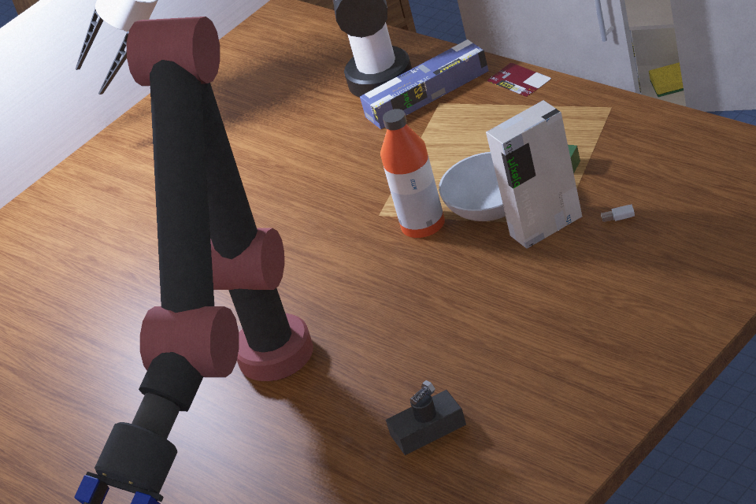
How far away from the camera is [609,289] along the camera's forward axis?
2393 millimetres

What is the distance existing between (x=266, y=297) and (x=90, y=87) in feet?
2.38

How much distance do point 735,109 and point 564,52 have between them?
16.07 inches

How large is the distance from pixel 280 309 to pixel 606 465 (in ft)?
1.57

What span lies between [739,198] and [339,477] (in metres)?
0.67

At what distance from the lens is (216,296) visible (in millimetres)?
2567

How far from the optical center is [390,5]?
3768 mm

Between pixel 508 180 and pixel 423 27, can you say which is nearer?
pixel 508 180

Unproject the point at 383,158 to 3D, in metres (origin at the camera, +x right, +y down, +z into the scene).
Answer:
(0.008, -0.125, 2.500)

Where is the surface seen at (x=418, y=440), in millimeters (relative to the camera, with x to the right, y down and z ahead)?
(49, 226, 2239)

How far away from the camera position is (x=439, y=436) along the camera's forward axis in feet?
7.38

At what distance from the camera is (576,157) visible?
8.540ft

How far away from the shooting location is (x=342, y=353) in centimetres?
241.4

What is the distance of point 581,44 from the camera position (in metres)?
3.71

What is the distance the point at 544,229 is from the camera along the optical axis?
2494 millimetres

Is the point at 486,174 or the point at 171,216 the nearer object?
the point at 171,216

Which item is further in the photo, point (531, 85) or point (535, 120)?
point (531, 85)
